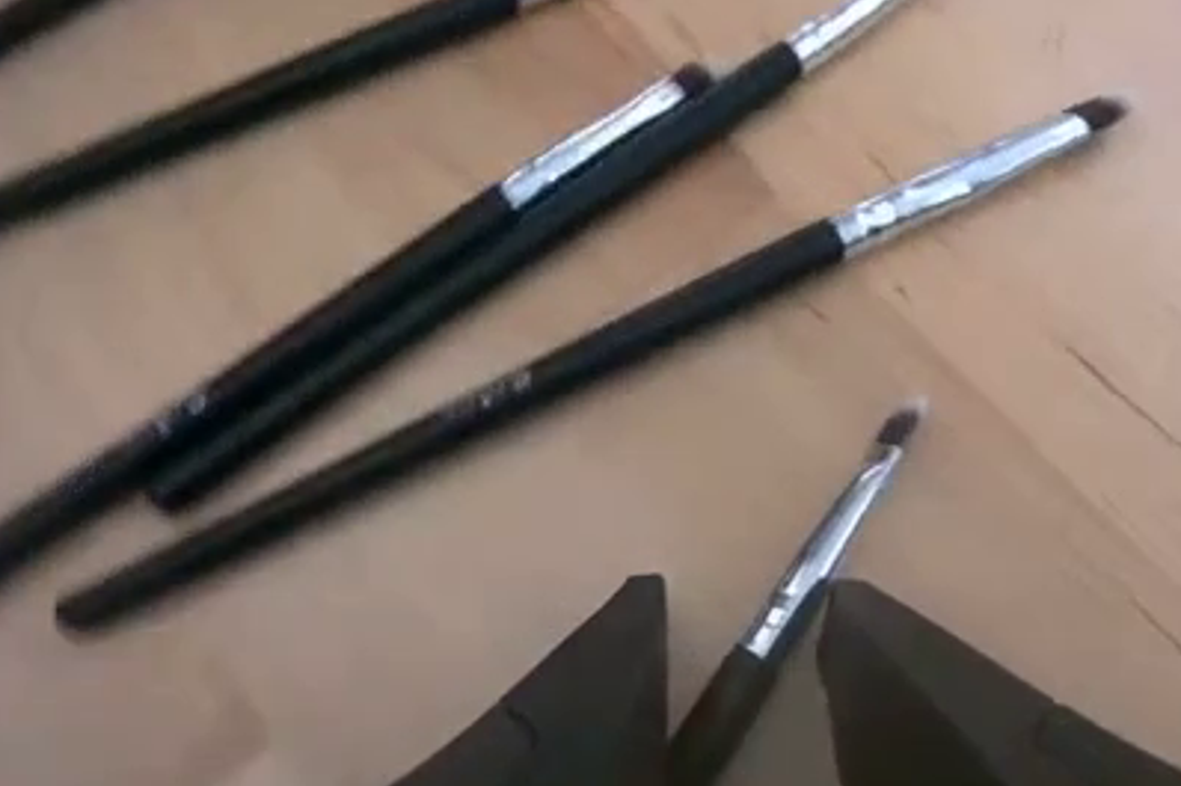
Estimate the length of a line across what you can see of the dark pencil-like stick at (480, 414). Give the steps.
Real size ≈ 15.0 cm
Endpoints: (62, 621), (1112, 102)
Size in the image = √((1112 - 62)² + (621 - 102)²) = 1171 px
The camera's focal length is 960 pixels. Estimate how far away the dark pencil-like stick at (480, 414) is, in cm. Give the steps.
Distance from the camera = focal length · real size / size in the image = 960 · 15.0 / 1171 = 12.3 cm
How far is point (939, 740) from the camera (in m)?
0.075
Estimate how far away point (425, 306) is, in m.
0.121
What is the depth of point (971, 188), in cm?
13.0
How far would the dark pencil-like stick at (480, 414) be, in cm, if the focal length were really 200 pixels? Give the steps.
Distance from the camera = focal length · real size / size in the image = 200 · 15.0 / 1171 = 2.6 cm
